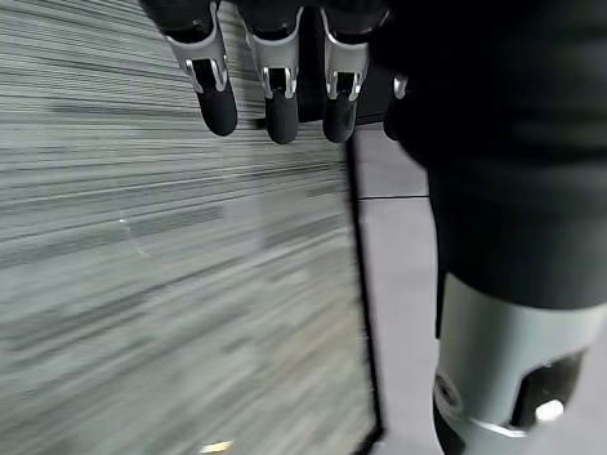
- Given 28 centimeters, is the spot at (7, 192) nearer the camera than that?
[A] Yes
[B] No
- B
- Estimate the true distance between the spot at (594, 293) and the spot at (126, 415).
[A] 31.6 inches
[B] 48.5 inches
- A
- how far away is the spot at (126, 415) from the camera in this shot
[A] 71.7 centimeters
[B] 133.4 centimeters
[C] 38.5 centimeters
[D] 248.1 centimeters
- A
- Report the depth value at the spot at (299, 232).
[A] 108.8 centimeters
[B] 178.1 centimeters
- A
